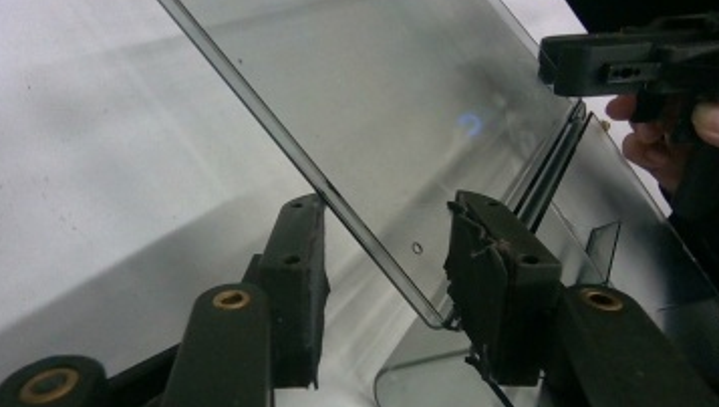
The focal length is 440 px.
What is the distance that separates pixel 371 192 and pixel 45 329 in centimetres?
10.9

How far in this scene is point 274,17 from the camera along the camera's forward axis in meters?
0.17

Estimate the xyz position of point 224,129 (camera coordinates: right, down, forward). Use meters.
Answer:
(-0.042, -0.023, 0.135)

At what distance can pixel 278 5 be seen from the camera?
177mm

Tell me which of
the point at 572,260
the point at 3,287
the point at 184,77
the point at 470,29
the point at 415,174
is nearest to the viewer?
the point at 3,287

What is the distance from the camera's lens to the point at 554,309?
0.07 meters

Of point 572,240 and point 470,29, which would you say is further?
point 470,29

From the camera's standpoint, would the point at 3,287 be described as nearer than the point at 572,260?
Yes

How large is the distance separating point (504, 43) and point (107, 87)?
272 mm

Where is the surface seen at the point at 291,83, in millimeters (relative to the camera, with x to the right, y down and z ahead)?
(-25, -44, 162)

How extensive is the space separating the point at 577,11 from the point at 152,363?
560 millimetres

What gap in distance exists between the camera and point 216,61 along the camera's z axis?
0.14 metres

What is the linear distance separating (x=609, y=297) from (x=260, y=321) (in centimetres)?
5.4

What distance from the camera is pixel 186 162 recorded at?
123 millimetres

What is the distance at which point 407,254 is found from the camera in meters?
0.16

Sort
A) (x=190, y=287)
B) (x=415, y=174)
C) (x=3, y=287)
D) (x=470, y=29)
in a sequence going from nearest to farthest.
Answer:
1. (x=3, y=287)
2. (x=190, y=287)
3. (x=415, y=174)
4. (x=470, y=29)

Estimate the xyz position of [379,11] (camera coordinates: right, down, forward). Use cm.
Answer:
(1.0, -9.7, 22.4)

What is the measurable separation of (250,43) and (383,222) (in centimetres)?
8.1

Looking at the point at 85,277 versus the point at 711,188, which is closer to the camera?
the point at 85,277

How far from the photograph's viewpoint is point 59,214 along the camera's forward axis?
9.7cm

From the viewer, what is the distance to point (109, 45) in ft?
0.40

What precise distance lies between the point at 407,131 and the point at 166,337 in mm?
132

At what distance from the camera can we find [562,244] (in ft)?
0.78
